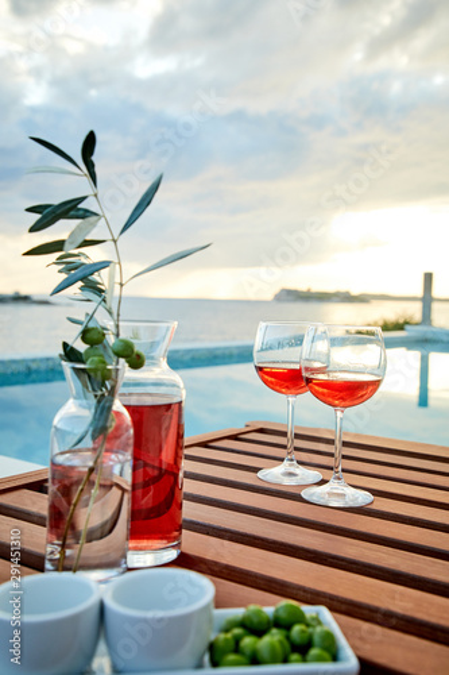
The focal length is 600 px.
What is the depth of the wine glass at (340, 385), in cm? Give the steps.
Edge pixels: (344, 326), (343, 508)
Physical size ≈ 28.4 cm
Size in pixels = sqrt((344 - 343)^2 + (508 - 326)^2) = 182 px
Depth = focal length * physical size / size in pixels = 600 * 28.4 / 182 = 93.6 cm
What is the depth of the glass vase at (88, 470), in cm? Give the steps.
Edge pixels: (110, 367), (99, 581)
Physical size ≈ 21.0 cm
Size in pixels = sqrt((110 - 99)^2 + (581 - 367)^2) = 214 px
Depth = focal length * physical size / size in pixels = 600 * 21.0 / 214 = 58.9 cm
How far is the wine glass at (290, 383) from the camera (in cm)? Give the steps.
Edge pixels: (283, 322), (289, 485)
Physical size ≈ 30.5 cm
Size in pixels = sqrt((289 - 283)^2 + (485 - 322)^2) = 163 px
Depth = focal length * physical size / size in pixels = 600 * 30.5 / 163 = 112.3 cm
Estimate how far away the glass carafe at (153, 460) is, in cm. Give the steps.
Edge pixels: (151, 321), (151, 566)
Physical size ≈ 28.6 cm
Size in pixels = 566 - 321 = 245 px
Depth = focal length * physical size / size in pixels = 600 * 28.6 / 245 = 70.0 cm
